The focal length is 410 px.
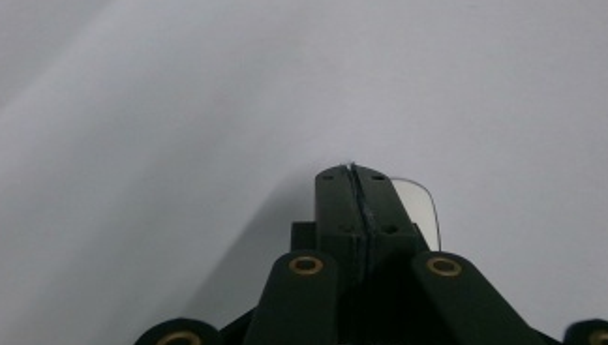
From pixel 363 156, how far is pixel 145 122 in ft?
0.219

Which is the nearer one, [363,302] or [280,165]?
[363,302]

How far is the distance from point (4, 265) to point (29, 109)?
0.045m

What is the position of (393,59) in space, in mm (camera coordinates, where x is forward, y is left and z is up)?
(141, -31, 39)

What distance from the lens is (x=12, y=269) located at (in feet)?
0.348

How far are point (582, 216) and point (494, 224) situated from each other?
0.031m

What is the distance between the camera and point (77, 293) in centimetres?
10.6

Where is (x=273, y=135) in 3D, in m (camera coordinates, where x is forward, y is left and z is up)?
(0.126, 0.010, 0.011)

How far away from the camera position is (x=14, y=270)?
106 millimetres

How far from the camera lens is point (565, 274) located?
0.121 metres

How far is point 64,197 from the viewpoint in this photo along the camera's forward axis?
4.46 inches

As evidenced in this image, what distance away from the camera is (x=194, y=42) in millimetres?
134

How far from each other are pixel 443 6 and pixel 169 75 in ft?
0.335

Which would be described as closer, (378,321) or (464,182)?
(378,321)

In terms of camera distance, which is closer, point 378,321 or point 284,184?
point 378,321

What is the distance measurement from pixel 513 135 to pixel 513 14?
0.173 feet

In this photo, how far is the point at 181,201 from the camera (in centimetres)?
11.7

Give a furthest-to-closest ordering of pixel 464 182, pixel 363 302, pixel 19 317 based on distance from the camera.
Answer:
1. pixel 464 182
2. pixel 19 317
3. pixel 363 302

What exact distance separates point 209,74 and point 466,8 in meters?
0.099

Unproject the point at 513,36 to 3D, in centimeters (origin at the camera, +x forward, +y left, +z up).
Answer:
(15.0, -7.8, 5.1)

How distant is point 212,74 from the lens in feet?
0.430

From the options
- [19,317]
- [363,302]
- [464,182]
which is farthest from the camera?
[464,182]

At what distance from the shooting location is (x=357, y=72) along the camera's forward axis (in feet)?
0.450
